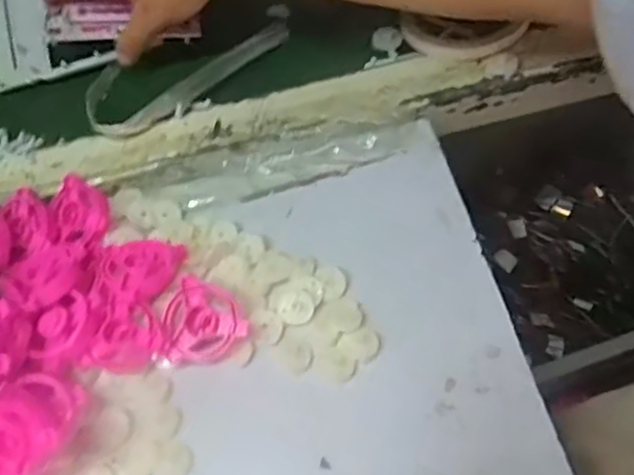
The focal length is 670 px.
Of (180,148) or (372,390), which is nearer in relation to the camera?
(372,390)

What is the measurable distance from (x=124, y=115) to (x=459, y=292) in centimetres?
29.8

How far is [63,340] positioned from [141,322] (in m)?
0.048

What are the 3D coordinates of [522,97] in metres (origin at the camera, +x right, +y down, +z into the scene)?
(0.155, -0.106, 0.504)

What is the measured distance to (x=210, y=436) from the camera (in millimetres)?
404

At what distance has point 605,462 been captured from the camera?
41.7cm

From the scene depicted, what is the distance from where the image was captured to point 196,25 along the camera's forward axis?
1.703 feet

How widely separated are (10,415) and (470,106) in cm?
37.2

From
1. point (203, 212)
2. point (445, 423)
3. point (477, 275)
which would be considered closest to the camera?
point (445, 423)

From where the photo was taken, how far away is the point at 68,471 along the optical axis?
399 millimetres

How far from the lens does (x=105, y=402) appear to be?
0.415 metres

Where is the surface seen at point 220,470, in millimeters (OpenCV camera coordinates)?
(-57, 137, 394)

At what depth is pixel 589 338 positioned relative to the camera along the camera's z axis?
30.04 inches

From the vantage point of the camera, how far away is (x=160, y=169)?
48.5cm

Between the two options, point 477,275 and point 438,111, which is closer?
point 477,275

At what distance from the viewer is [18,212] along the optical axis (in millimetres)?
465

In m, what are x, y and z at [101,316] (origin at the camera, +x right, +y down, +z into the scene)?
(-0.136, 0.050, 0.423)

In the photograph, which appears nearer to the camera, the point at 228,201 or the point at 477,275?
the point at 477,275

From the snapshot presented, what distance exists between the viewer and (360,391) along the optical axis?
408mm

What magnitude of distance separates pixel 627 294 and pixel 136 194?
22.45 inches

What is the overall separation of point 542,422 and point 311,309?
15.2 cm

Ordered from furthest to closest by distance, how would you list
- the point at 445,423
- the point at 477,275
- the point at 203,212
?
the point at 203,212 → the point at 477,275 → the point at 445,423

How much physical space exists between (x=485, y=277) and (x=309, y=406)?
0.455 feet
